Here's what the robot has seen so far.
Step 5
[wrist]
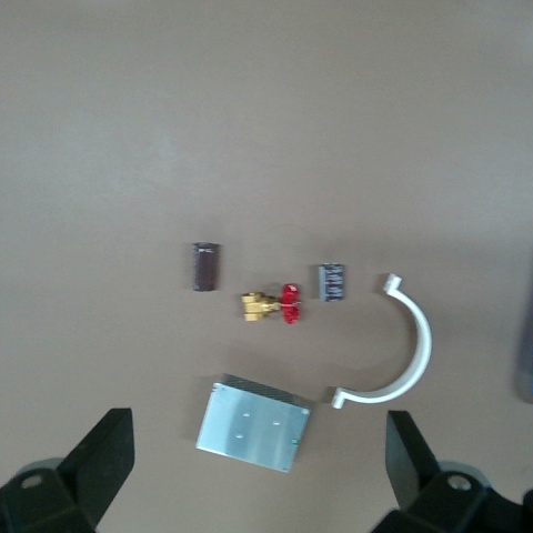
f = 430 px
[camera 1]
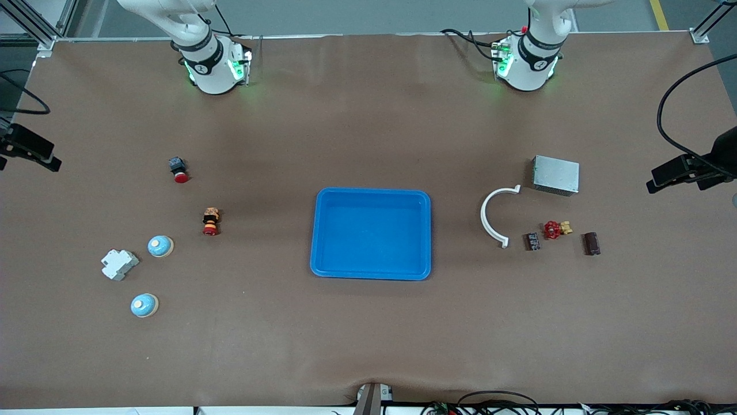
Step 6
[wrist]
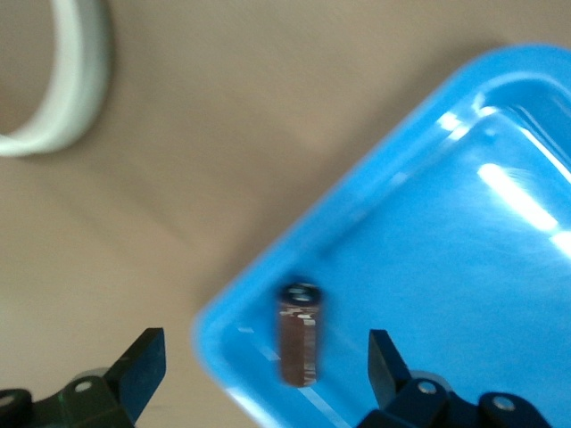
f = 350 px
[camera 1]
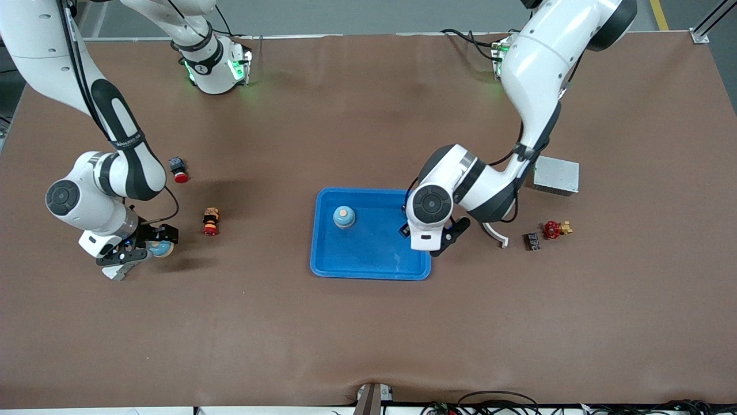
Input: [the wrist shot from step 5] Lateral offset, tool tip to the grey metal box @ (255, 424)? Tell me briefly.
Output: Roughly 0.031 m left.
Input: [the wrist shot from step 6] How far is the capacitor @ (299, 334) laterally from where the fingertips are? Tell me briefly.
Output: Close to 0.017 m right.
